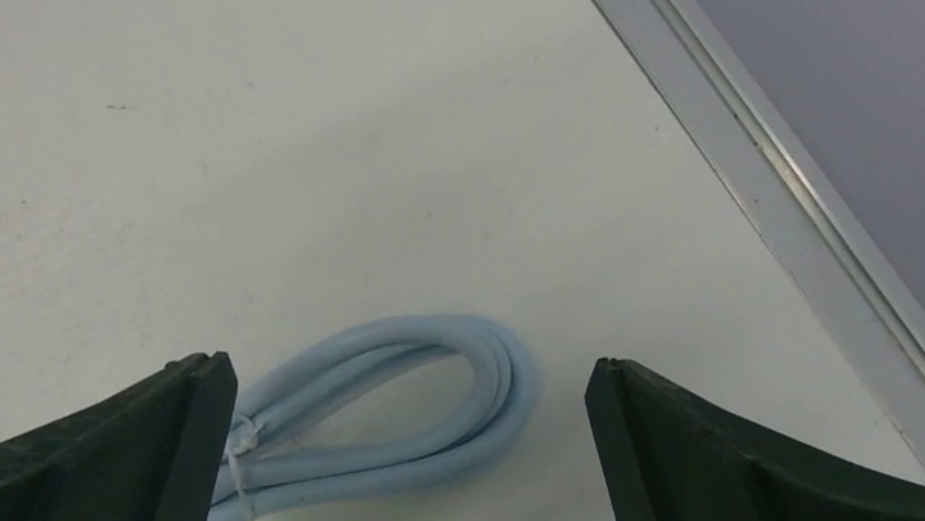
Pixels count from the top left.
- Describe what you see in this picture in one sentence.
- A coiled light blue cable or tube, bound with a thin pale tie, lies on a whitish surface between two dark gripper fingers, with a silver metal edge running along the upper right.
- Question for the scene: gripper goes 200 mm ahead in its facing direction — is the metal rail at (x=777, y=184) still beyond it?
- no
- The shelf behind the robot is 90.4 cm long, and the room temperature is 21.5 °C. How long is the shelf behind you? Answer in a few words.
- 90.4 cm
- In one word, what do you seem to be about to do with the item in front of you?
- Grasping
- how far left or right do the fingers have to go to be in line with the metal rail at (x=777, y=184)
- right by 142 mm
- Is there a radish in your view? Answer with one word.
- No
